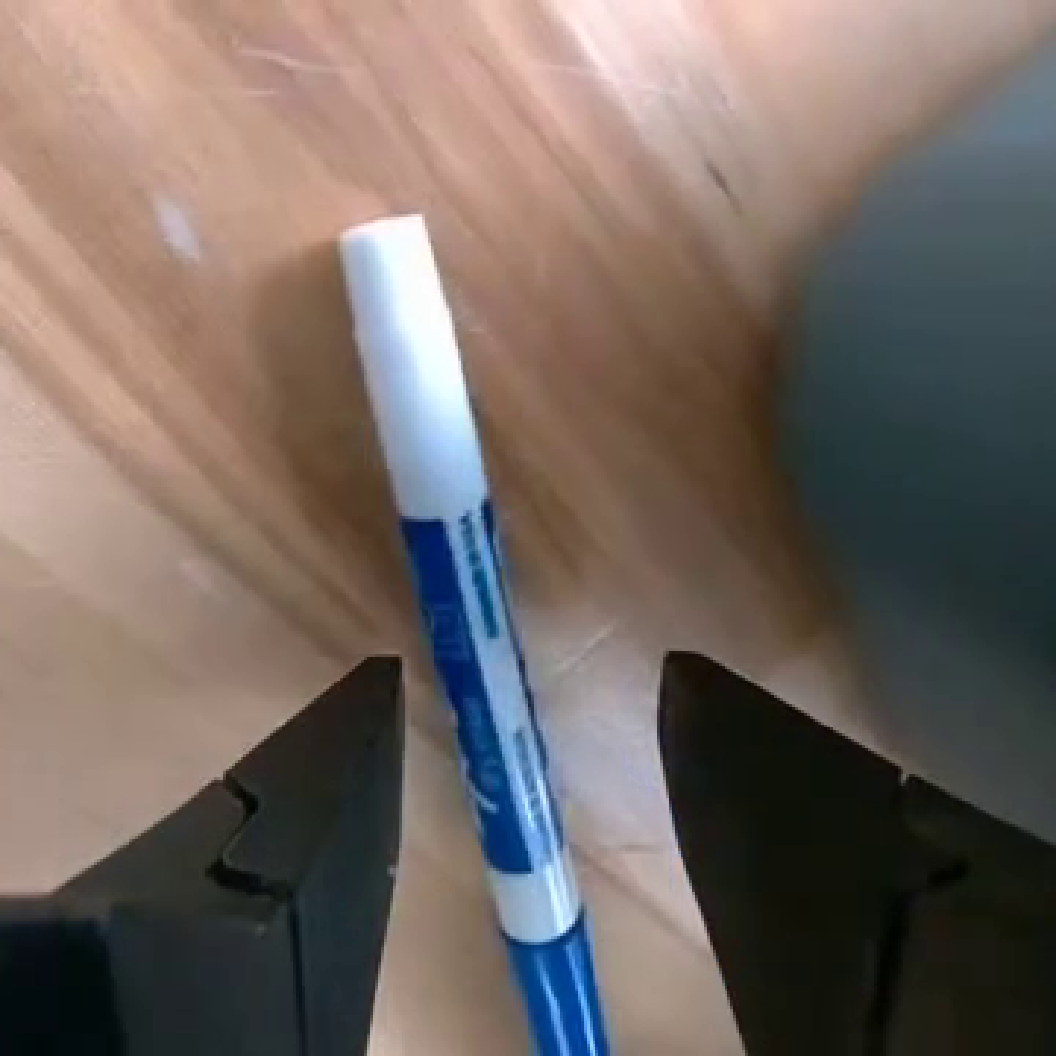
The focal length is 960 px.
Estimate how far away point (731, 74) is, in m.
0.11
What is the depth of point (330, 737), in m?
0.08
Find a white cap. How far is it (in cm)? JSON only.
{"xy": [420, 382], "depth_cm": 10.3}
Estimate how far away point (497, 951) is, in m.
0.15
